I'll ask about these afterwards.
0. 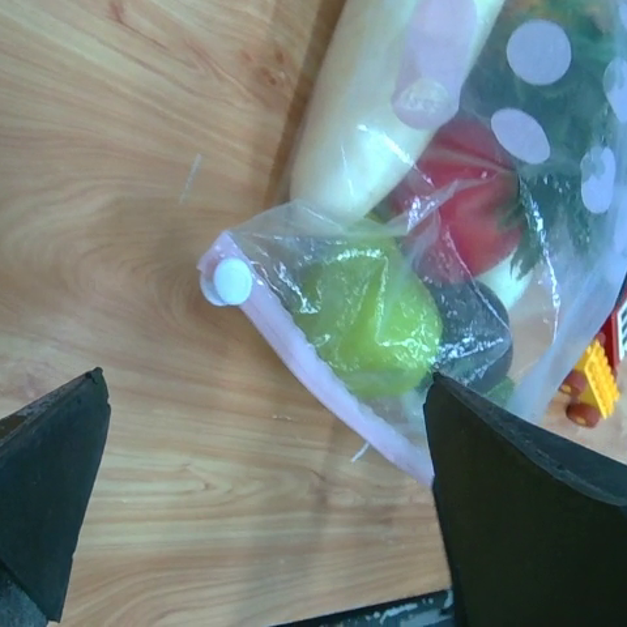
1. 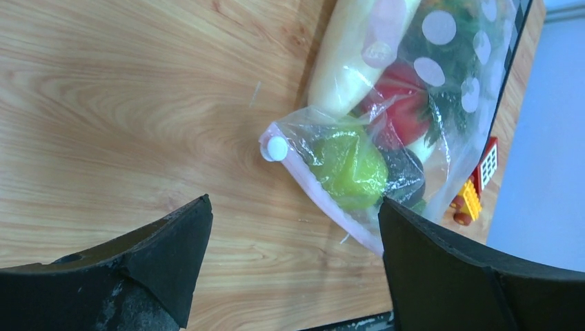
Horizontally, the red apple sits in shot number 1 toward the right.
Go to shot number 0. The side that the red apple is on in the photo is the right.
